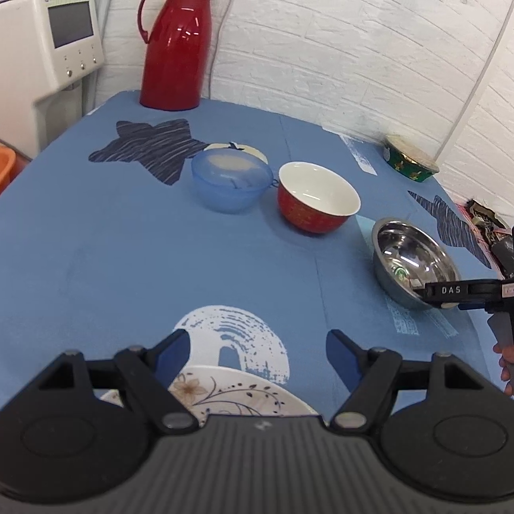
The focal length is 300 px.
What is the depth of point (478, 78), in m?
0.536
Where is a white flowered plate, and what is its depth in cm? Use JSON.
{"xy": [207, 390], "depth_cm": 18.2}
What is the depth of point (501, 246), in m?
0.683
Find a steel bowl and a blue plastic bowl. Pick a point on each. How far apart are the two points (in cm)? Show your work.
Steel bowl: at (409, 259), depth ≈ 38.3 cm
Blue plastic bowl: at (231, 179), depth ≈ 40.3 cm
Difference in the image plane ≈ 27.5 cm
Depth difference = 40.3 − 38.3 = 2.0 cm
Straight-line distance = √(difference in the image plane² + depth difference²) = √(27.5² + 2.0²) = 27.6 cm
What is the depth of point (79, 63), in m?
0.407
